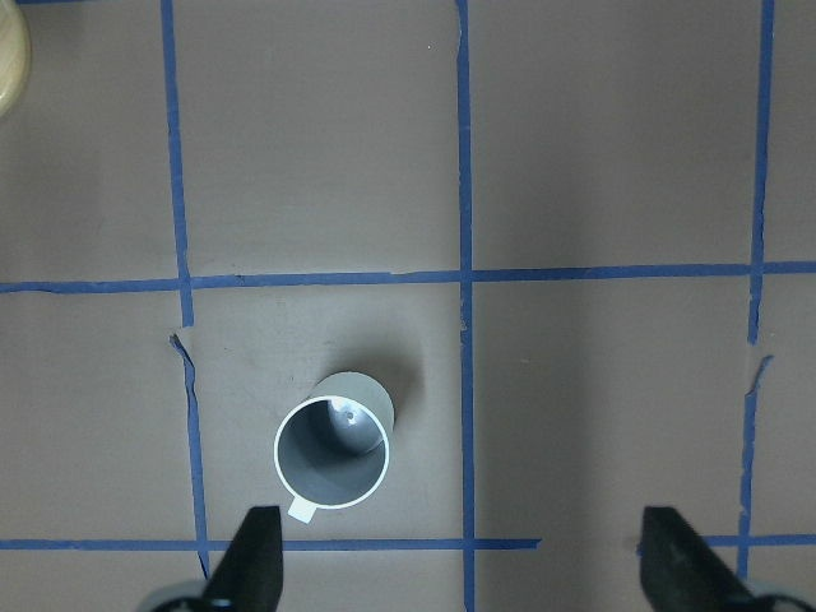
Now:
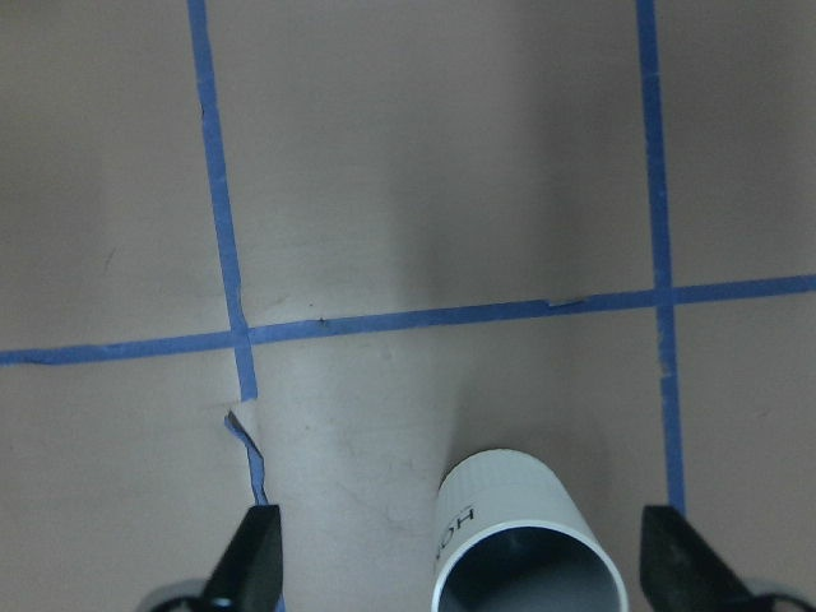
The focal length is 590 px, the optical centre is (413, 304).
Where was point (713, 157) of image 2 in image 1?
[502, 186]
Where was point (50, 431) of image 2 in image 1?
[52, 338]
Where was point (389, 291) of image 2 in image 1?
[285, 259]
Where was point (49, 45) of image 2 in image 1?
[71, 80]
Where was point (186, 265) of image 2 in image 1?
[151, 232]
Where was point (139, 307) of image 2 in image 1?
[118, 258]
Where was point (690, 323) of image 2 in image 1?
[482, 294]
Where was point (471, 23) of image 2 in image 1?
[348, 88]
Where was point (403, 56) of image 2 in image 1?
[303, 106]
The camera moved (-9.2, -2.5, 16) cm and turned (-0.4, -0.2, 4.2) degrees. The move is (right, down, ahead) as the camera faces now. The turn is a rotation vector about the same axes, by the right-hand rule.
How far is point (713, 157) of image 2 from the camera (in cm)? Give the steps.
Match in image 1: (502, 186)
Lens distortion: small
Without the rotation = (502, 186) rotated by (0.4, 0.2, -4.2) degrees = (495, 175)
Shift in x = 495 - 713 = -218 px
Pixels from centre = 495 - 413 = 82 px
Depth = (focal length * move right - pixels from centre * move ahead) / shift = (590 * (-9.2) - 82 * 16) / (-218) = (-5428 - 1312) / (-218) = -6740 / (-218) = 30.9 cm
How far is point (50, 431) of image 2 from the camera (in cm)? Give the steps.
Match in image 1: (52, 338)
Lens distortion: small
Without the rotation = (52, 338) rotated by (0.4, 0.2, -4.2) degrees = (58, 360)
Shift in y = 360 - 431 = -71 px
Pixels from centre = 360 - 304 = 56 px
Depth = (focal length * move down - pixels from centre * move ahead) / shift = (590 * (-2.5) - 56 * 16) / (-71) = (-1475 - 896) / (-71) = -2371 / (-71) = 33.4 cm
